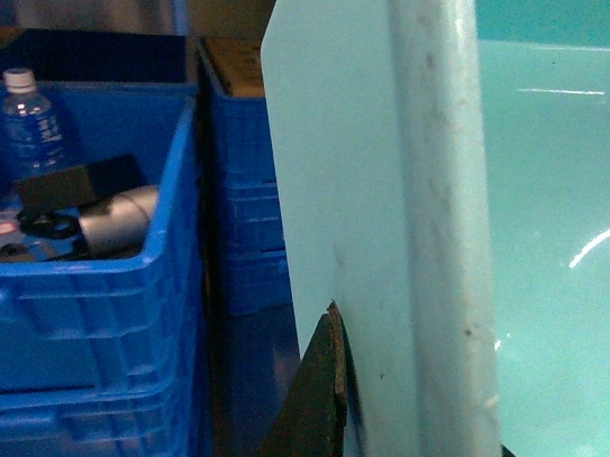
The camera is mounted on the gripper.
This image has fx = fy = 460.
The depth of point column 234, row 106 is 0.71 meters.
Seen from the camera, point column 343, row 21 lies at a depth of 0.08 meters.
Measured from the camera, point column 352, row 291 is 0.09 meters away.
